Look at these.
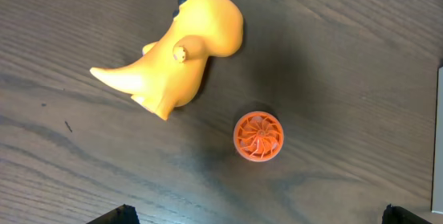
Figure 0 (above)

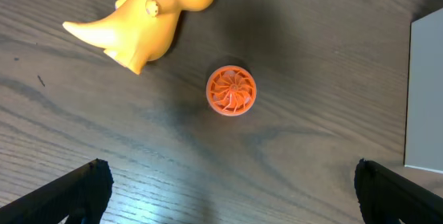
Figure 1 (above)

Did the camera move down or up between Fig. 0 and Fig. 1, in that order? Down.
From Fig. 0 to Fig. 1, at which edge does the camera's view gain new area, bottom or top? Bottom.
